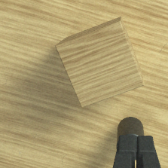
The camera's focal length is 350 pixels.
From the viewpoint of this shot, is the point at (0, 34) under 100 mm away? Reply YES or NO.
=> NO
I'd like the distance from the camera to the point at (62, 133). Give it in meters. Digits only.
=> 0.318
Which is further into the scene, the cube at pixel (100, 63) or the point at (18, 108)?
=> point at (18, 108)
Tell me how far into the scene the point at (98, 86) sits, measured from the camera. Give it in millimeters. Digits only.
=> 252
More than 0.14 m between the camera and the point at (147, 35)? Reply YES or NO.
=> YES
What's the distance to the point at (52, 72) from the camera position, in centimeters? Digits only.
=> 30.5
